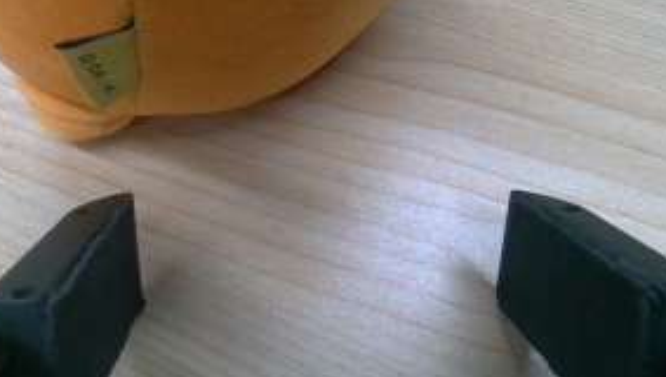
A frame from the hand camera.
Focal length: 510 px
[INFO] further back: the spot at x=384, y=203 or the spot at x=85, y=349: The spot at x=384, y=203.
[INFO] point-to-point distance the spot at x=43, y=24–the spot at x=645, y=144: 5.5 inches.
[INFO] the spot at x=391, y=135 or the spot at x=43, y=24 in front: The spot at x=43, y=24.
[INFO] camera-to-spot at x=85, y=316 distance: 2.6 inches.
